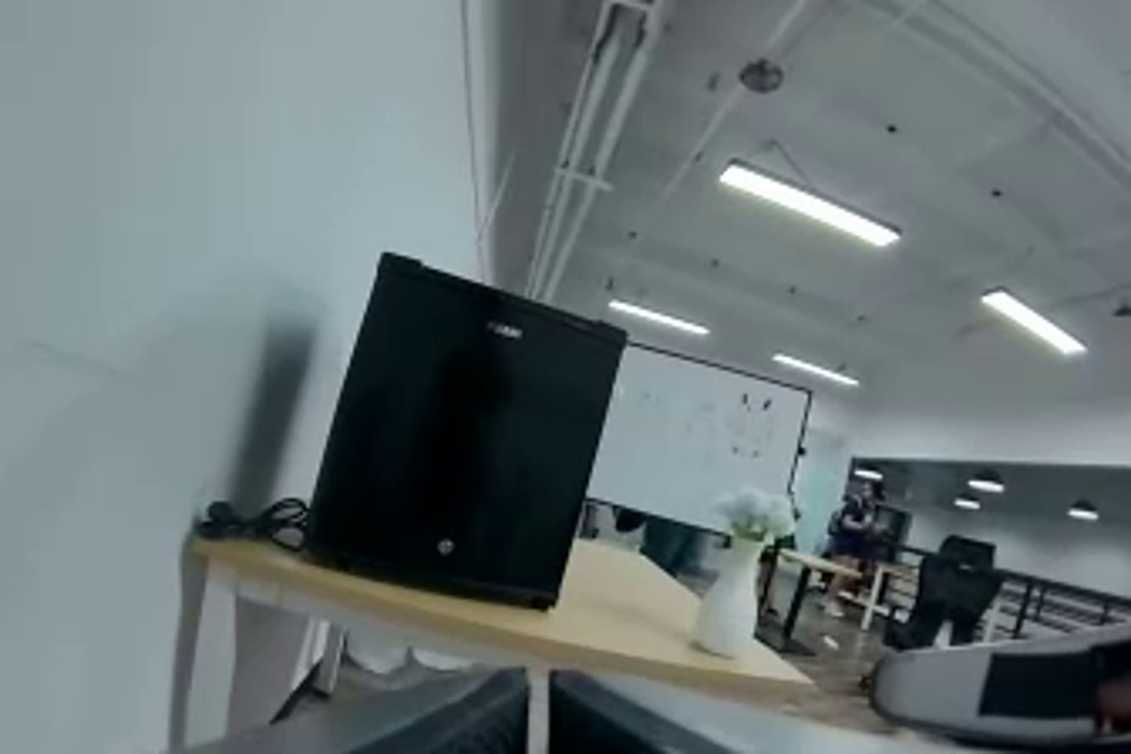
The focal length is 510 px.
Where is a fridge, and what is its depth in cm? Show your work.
Pixel: (462, 439)
Edges: (339, 402), (588, 485)
Size in the image = √((588 − 339)² + (485 − 402)²) = 262 px
Physical size ≈ 41.9 cm
Depth = focal length × physical size / size in the image = 510 × 41.9 / 262 = 81.6 cm
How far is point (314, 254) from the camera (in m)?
0.92
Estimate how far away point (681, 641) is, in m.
0.87
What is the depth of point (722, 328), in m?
5.11
